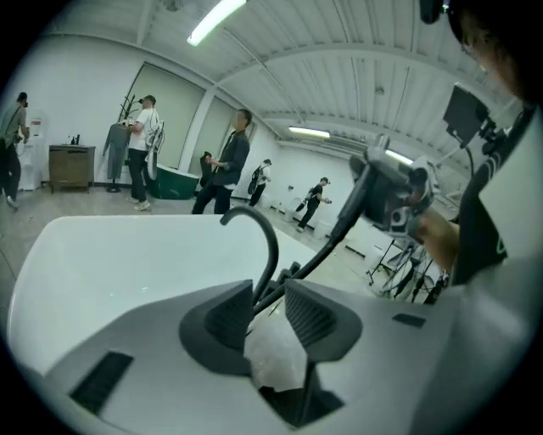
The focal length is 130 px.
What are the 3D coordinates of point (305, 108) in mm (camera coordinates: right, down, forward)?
(783, -2415, 2255)

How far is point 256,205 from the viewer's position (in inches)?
163.94

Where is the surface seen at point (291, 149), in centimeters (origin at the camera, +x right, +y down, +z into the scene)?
(76.9, -237.6, 412.8)

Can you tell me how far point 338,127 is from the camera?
7.891 ft

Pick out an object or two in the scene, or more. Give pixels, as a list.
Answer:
- hose [332,236]

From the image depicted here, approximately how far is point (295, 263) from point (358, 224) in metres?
3.57

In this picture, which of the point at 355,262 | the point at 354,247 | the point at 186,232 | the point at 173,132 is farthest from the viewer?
the point at 354,247

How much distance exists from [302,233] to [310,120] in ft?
8.89

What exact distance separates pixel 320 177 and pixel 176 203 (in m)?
3.83

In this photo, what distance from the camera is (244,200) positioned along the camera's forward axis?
4067mm

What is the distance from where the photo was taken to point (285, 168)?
4.30 meters

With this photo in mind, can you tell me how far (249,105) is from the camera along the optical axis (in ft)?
8.77

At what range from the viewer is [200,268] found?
742 mm

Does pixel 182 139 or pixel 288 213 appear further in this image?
pixel 288 213

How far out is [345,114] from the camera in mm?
1872

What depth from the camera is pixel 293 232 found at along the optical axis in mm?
2947

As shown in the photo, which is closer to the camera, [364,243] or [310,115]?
[310,115]

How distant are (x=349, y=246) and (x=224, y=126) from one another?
4706 mm
